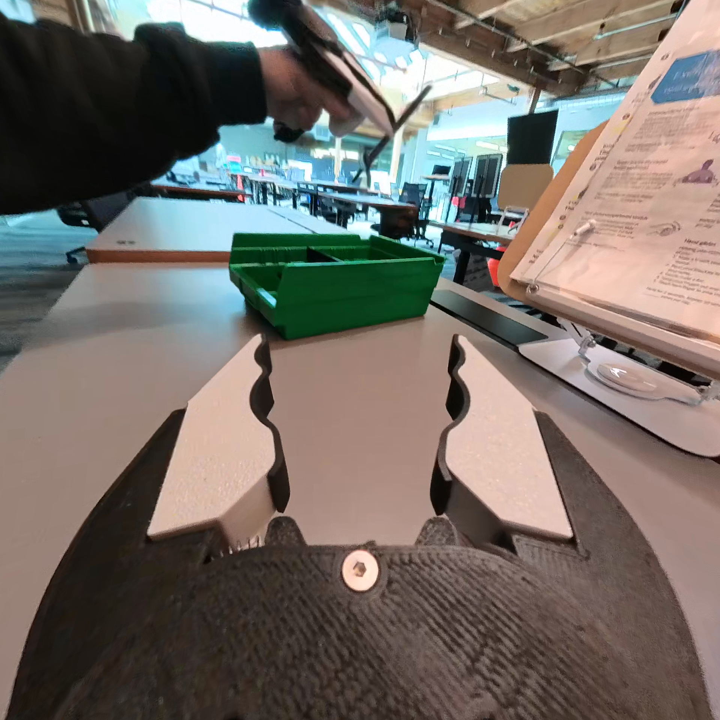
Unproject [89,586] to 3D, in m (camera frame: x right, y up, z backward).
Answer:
(-0.045, -0.038, -0.051)

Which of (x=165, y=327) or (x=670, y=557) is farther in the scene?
(x=165, y=327)

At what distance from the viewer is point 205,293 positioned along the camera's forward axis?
520 millimetres

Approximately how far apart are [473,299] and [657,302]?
395mm

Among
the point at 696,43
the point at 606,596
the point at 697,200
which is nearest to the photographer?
the point at 606,596

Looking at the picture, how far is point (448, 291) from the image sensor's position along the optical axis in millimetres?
692

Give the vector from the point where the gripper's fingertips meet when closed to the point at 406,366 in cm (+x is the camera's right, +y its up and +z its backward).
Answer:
(5.9, -2.3, -22.6)

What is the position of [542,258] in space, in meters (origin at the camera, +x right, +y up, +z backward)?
(0.219, 0.121, -0.362)

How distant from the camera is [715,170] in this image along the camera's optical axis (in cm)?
27.8

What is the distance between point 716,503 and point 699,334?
13.7cm

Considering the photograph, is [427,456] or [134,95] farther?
[134,95]

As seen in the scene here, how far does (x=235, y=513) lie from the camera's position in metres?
0.063

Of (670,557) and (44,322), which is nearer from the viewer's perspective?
(670,557)

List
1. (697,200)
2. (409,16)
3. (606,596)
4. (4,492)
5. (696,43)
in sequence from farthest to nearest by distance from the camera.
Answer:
(409,16) > (696,43) > (697,200) > (4,492) > (606,596)

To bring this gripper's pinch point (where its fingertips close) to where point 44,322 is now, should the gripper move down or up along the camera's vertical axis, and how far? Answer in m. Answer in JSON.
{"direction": "up", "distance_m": 0.033}

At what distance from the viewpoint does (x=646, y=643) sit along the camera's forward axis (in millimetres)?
45

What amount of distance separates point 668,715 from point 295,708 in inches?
1.91

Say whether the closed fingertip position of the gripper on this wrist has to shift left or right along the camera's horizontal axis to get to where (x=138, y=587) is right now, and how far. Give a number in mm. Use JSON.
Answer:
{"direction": "left", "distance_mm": 37}

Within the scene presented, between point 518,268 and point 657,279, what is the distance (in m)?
0.134

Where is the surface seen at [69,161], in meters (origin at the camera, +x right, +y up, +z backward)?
(-0.280, 0.192, -0.291)

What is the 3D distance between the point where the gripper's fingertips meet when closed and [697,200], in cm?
36.6

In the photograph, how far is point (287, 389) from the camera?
1.030 ft

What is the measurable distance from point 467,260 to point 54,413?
266.5 centimetres

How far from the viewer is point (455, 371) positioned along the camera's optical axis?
0.344ft

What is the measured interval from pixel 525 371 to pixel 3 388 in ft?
1.819

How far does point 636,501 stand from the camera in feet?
0.774

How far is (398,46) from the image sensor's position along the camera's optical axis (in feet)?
13.869
